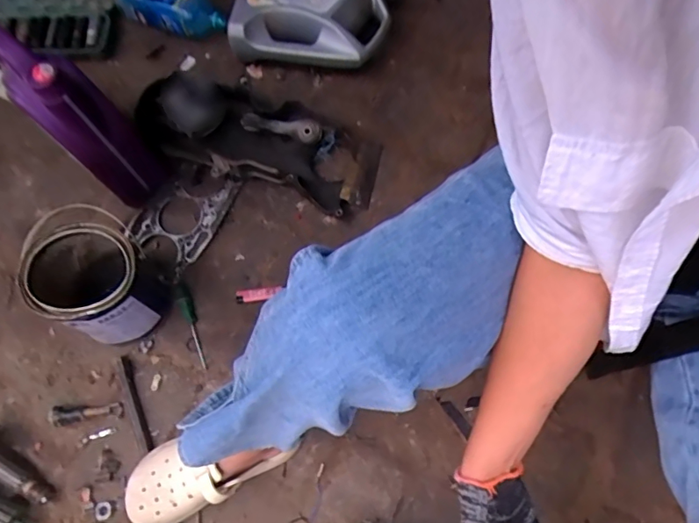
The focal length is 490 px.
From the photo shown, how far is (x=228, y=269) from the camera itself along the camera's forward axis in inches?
31.92

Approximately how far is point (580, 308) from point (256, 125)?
0.627 meters

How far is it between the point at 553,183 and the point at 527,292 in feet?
0.411

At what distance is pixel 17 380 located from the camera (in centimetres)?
75.1

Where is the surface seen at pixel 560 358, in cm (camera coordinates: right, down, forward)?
(17.4, 8.0, 40.4)

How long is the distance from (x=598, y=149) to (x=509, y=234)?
133mm

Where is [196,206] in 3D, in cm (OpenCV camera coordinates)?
(-26.1, -9.4, 83.4)

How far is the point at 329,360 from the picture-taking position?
33.2cm

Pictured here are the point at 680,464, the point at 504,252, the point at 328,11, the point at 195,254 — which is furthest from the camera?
the point at 328,11

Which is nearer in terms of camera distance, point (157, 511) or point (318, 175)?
point (157, 511)

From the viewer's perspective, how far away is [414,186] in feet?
2.821

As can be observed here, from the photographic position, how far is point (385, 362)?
333 millimetres

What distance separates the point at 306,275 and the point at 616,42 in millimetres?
223

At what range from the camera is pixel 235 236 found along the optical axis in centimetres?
82.6

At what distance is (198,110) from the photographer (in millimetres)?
854

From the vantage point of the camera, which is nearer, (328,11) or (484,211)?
(484,211)

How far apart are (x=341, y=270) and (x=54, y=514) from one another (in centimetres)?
64.4

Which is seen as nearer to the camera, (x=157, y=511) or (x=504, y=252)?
(x=504, y=252)

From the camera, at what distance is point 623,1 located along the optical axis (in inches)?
8.52

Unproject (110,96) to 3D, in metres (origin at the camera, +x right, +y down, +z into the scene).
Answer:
(-0.470, -0.325, 0.962)

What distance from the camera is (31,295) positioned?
0.654 meters

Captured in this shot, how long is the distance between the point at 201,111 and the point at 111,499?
628 mm

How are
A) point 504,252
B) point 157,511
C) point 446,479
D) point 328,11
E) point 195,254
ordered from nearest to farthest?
point 504,252
point 157,511
point 446,479
point 195,254
point 328,11
